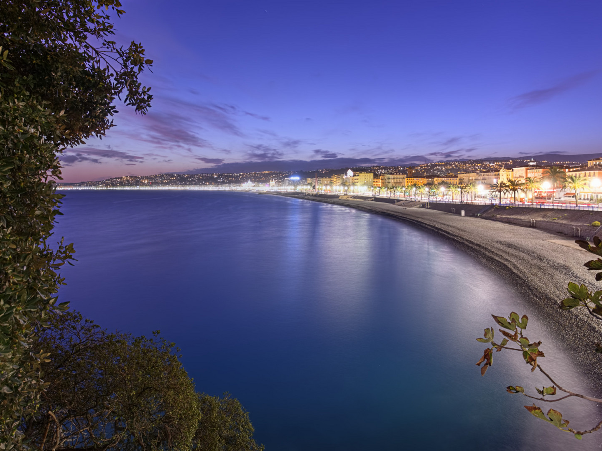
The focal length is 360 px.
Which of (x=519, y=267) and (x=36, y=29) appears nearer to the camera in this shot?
(x=36, y=29)

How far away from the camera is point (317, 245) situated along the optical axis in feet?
154

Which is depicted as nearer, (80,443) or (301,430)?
(80,443)

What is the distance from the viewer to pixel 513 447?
10601mm

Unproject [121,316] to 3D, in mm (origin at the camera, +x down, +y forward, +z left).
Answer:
(5693, 22521, 11187)

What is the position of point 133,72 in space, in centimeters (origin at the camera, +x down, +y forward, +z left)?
(-242, 571, 265)

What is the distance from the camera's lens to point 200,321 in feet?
71.7

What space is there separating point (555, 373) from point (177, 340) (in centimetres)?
1746

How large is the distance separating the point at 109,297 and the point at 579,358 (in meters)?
27.8

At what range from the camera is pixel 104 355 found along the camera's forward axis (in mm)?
7363

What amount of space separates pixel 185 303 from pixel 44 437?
20.9 m

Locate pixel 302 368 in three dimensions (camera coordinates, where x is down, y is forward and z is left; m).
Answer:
(6.52, 16.27, -0.07)

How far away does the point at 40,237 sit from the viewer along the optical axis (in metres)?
4.11

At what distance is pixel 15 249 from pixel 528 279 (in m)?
28.4

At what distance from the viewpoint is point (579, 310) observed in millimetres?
18414

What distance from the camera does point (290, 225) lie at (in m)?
69.3

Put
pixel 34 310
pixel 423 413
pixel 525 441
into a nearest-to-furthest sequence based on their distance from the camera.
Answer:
pixel 34 310, pixel 525 441, pixel 423 413

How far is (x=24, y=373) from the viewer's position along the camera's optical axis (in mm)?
3897

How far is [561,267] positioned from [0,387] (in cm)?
3163

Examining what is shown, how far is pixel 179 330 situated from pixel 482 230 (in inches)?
1600

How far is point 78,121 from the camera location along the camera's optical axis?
5427 millimetres

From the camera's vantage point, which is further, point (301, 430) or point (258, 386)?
point (258, 386)

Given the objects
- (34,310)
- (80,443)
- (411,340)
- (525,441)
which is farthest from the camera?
(411,340)
